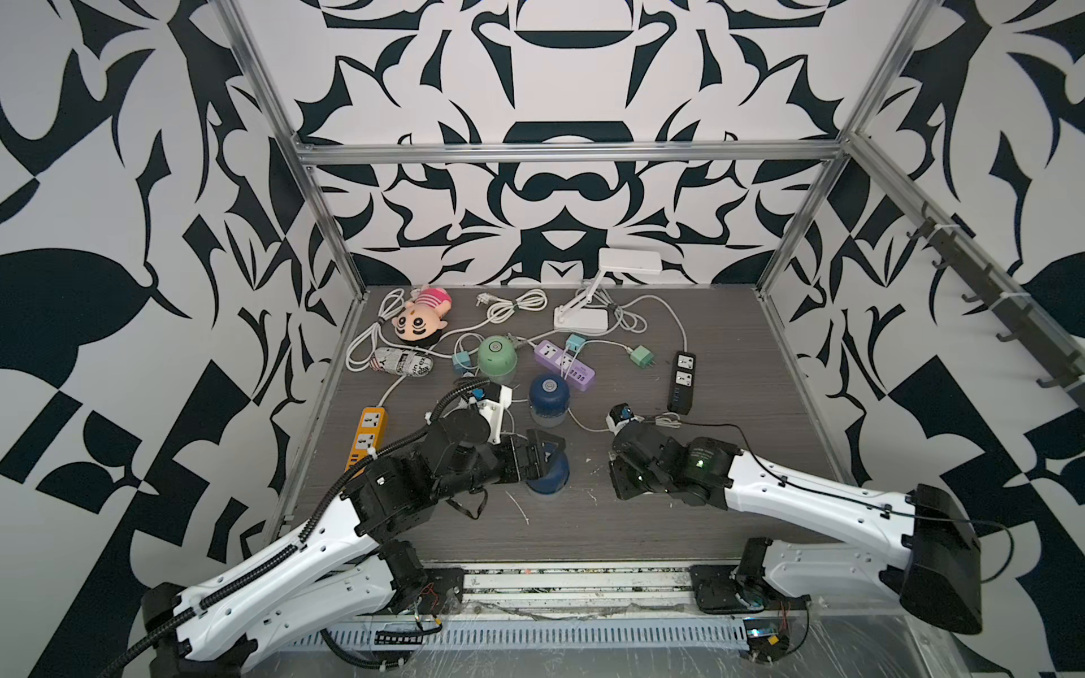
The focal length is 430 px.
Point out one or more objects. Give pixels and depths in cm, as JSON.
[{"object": "white desk lamp", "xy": [572, 315], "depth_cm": 110.9}, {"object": "teal charger plug", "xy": [461, 359], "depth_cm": 102.5}, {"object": "purple power strip", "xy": [572, 369], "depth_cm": 101.3}, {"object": "cartoon head toy", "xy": [425, 313], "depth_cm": 105.0}, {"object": "coiled white power cable", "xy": [533, 300], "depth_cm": 115.6}]
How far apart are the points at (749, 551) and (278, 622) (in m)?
0.665
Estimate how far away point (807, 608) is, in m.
0.730
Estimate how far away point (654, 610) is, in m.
0.740
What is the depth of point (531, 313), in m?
1.159
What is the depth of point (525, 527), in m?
0.829
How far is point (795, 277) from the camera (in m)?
1.136
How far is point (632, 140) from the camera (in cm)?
94.0
